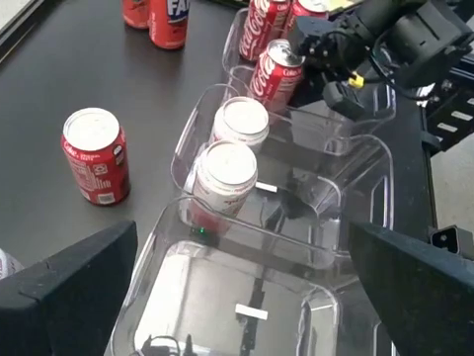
**Question:** fingertips to the red can under 50 cm? (Y/N)
**Answer:** Y

